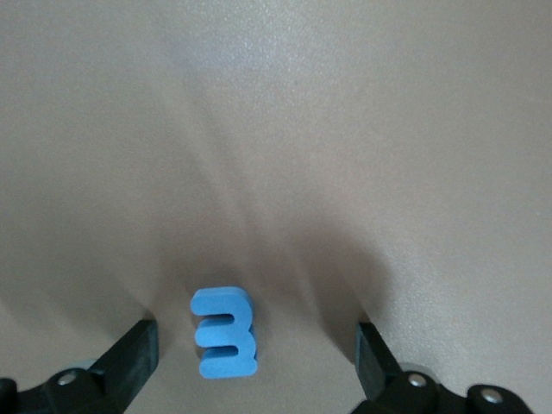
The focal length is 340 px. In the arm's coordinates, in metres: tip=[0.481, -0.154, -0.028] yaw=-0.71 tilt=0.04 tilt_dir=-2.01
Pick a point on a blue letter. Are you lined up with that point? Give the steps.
Blue letter: at (225, 333)
Where the gripper would land: (257, 337)
Gap right in the image ≈ -0.011 m
Gap up in the image ≈ 0.017 m
Image right, in the arm's axes = (cos(yaw), sin(yaw)) = (cos(-0.71), sin(-0.71)) = (0.758, -0.652)
Image up, in the arm's axes = (-sin(yaw), cos(yaw)) = (0.652, 0.758)
Move = gap right × image right + gap up × image up = -0.011 × (0.758, -0.652) + 0.017 × (0.652, 0.758) = (0.003, 0.020) m
Target = tip + move = (0.481, -0.154) + (0.003, 0.020) = (0.484, -0.134) m
Distance to move = √(0.003² + 0.020²) = 0.02022 m
Lined up (within 0.02 m)? 0.02022 ≥ 0.02, so no
